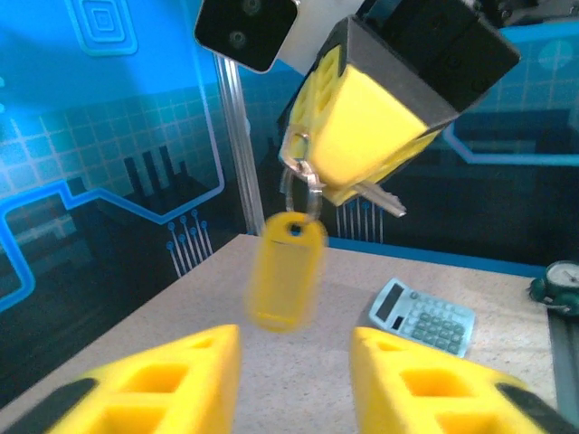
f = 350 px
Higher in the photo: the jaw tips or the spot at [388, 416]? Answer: The jaw tips.
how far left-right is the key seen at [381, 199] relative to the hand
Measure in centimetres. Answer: 3.1 cm to the right.
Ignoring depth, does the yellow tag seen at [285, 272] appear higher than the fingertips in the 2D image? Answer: Yes.
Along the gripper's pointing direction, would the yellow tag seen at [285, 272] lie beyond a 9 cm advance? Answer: No.
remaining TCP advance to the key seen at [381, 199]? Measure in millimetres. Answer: 51 mm.
